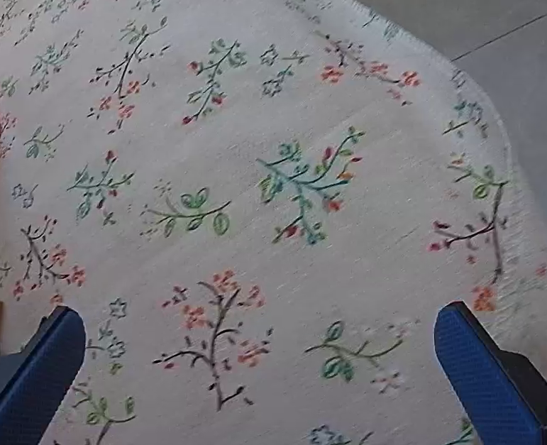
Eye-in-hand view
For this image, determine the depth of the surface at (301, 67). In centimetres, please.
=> Close to 19.9 centimetres.
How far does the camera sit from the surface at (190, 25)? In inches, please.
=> Somewhere near 9.3 inches.
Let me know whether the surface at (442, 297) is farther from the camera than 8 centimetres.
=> yes
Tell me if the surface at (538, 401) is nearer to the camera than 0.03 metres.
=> no
